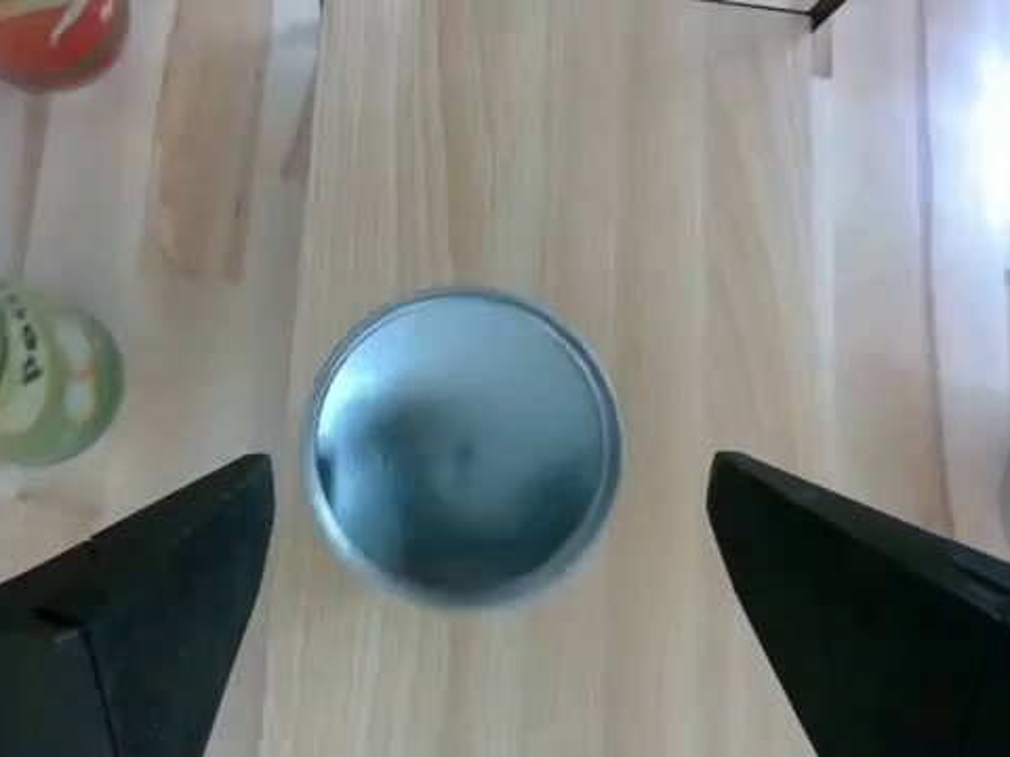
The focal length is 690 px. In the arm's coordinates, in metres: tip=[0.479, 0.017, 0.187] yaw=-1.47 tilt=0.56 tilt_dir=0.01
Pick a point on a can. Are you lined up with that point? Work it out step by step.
Can: at (466, 444)
Spot straight below the gripper: (483, 497)
Offset right in the image ≈ -0.004 m
Offset up in the image ≈ 0.011 m
Image right, in the arm's axes = (cos(yaw), sin(yaw)) = (cos(-1.47), sin(-1.47)) = (0.101, -0.995)
Image up, in the arm's axes = (-sin(yaw), cos(yaw)) = (0.995, 0.101)
Move = offset right × image right + offset up × image up = -0.004 × (0.101, -0.995) + 0.011 × (0.995, 0.101) = (0.011, 0.005) m
Target = tip + move = (0.479, 0.017) + (0.011, 0.005) = (0.490, 0.022) m
Distance to move = √(0.011² + 0.005²) = 0.012 m
Lined up (within 0.02 m)? 0.012 < 0.02, so yes
